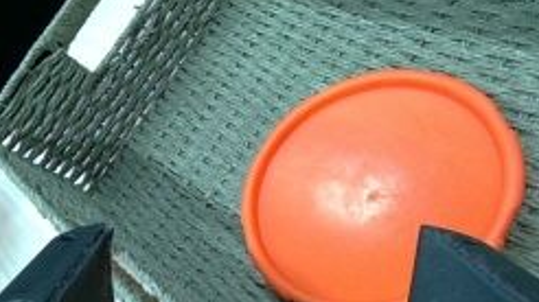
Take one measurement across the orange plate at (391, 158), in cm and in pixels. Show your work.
Actual size ≈ 14.7 cm
Opposite edges: (261, 272), (497, 108)
Apparent size = √((497 - 261)² + (272 - 108)²) = 287 px
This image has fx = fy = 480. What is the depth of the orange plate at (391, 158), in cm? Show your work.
Distance = focal length × actual size / apparent size = 480 × 14.7 / 287 = 24.6 cm
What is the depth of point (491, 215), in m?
0.226
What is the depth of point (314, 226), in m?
0.273
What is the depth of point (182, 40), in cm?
40.1
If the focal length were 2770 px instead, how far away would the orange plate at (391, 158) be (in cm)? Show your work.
Distance = focal length × actual size / apparent size = 2770 × 14.7 / 287 = 141.9 cm
